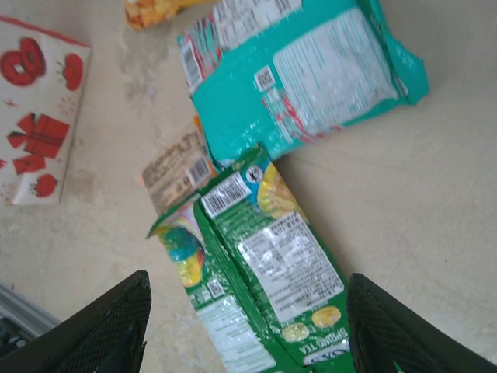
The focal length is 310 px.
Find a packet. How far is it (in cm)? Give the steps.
Pixel: (282, 74)
Edge pixels: (192, 101), (388, 26)
Apparent span = sqrt((388 - 192)**2 + (101 - 26)**2) = 210 px
Actual span ~ 13.7 cm
Depth = focal length * actual span / apparent span = 310 * 13.7 / 210 = 20.2 cm
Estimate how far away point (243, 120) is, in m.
0.206
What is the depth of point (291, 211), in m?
0.201
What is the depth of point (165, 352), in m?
0.310
